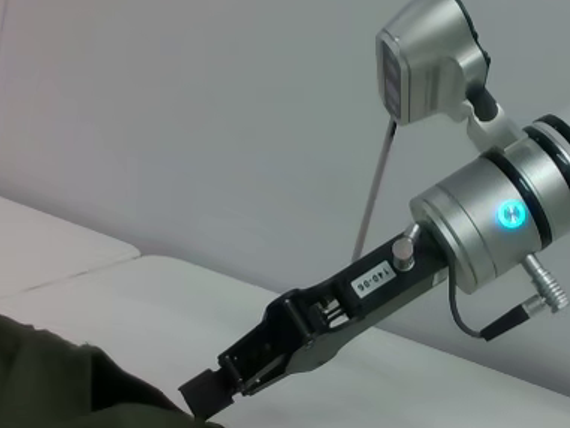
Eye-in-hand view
Seen from the camera, which is farther off, the point at (211, 349) or the point at (189, 385)?
the point at (211, 349)
Work out how far the point at (177, 265) is from the camera's viewpoint. (in cm)
81.2 cm
Tell me if the point at (382, 295) is beyond 24 cm from the camera. Reply YES or NO.
YES
